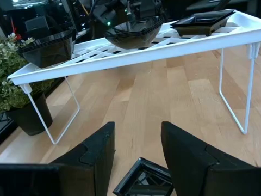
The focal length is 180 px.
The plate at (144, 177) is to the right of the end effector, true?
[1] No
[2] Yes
2
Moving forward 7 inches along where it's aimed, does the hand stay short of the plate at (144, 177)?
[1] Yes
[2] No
2
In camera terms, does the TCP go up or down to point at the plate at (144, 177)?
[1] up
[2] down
2
